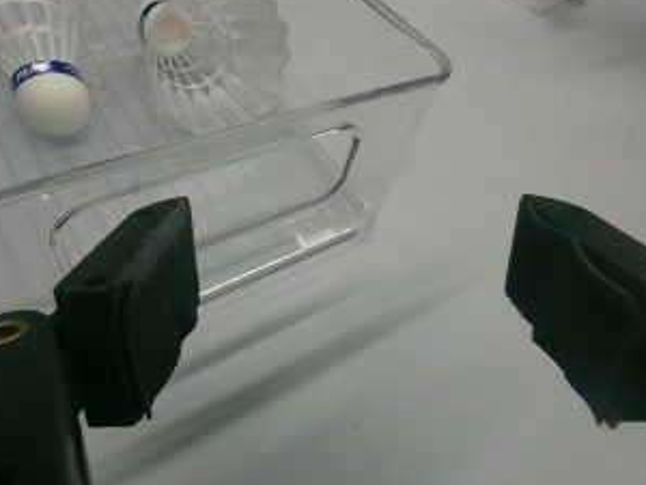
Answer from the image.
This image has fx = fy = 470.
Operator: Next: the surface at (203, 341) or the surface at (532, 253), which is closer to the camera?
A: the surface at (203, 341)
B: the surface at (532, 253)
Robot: B
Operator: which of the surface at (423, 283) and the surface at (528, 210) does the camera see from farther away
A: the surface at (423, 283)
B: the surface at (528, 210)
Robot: A
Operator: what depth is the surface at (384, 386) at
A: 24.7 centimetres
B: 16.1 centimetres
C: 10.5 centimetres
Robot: B
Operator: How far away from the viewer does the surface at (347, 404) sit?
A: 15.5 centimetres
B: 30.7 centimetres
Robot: A
